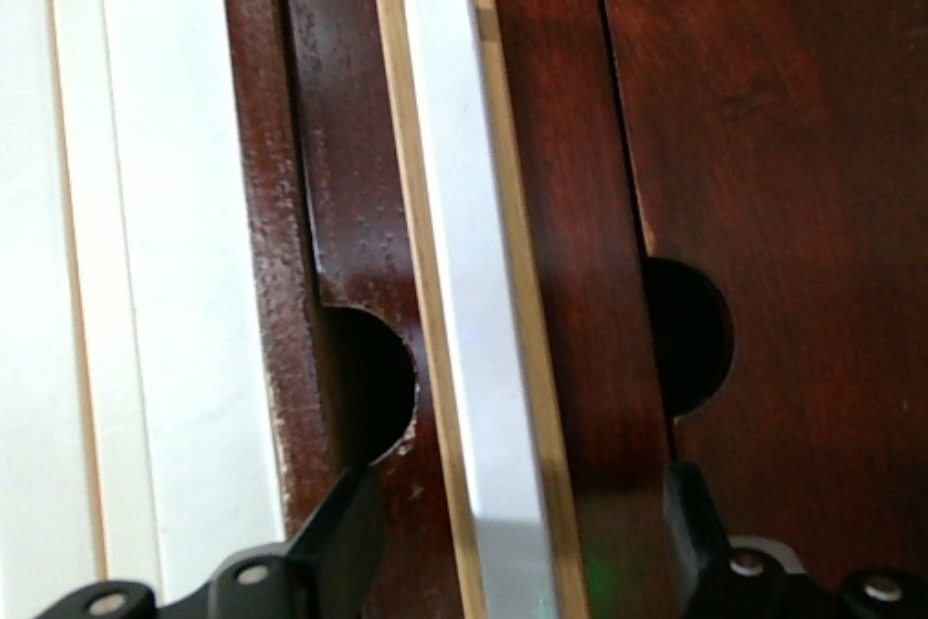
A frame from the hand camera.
**Question:** move needed by the fingertips to reach the white handle at (466, 258), gripper frame
I need it in cm.
**Answer:** Left 1 cm, up 5 cm, back 1 cm.

